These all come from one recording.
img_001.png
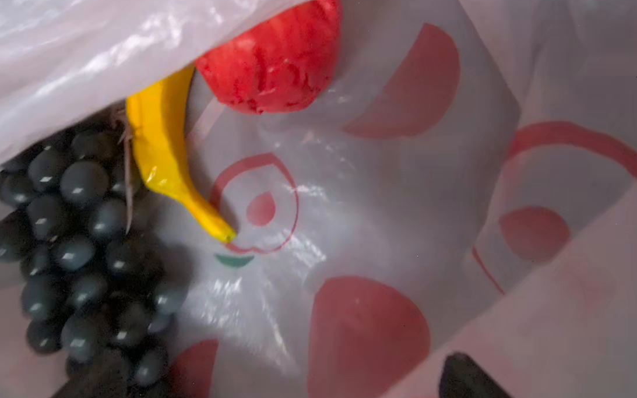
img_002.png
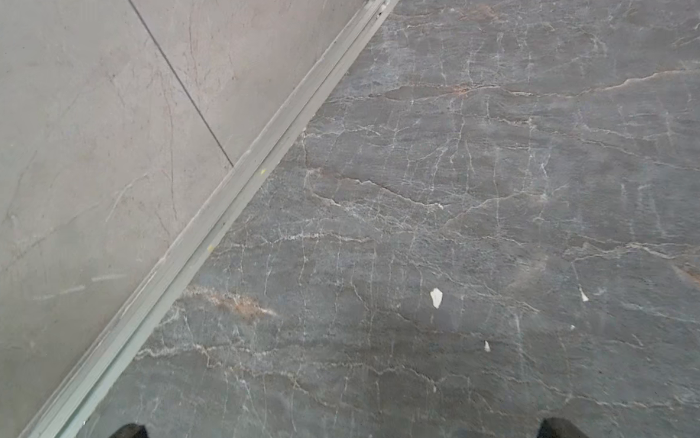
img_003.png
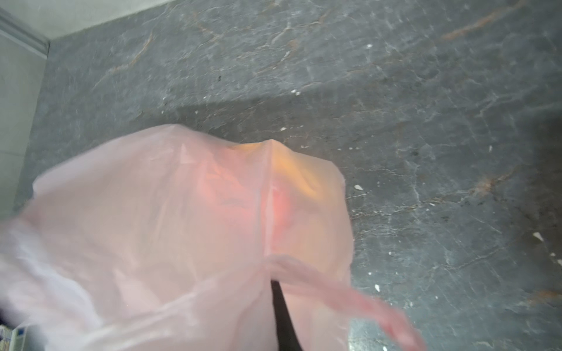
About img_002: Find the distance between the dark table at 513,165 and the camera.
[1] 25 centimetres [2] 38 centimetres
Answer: [1] 25 centimetres
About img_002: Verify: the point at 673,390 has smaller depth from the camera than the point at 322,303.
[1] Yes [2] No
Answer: [1] Yes
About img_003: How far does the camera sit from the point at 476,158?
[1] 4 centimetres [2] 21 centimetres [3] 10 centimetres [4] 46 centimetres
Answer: [2] 21 centimetres
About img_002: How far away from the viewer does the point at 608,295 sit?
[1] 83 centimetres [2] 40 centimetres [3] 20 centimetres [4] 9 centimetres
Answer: [3] 20 centimetres
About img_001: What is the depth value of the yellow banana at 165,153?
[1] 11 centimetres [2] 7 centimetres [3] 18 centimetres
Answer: [3] 18 centimetres
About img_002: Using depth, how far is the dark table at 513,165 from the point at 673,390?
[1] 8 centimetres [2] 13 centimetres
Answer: [2] 13 centimetres
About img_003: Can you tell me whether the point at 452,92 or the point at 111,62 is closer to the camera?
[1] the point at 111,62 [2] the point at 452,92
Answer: [2] the point at 452,92
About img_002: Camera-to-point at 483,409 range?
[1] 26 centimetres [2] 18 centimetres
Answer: [2] 18 centimetres
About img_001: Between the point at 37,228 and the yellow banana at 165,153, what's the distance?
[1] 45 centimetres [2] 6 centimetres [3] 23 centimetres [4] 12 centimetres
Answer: [2] 6 centimetres
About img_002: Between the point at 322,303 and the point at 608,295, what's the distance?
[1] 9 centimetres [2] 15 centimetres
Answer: [2] 15 centimetres
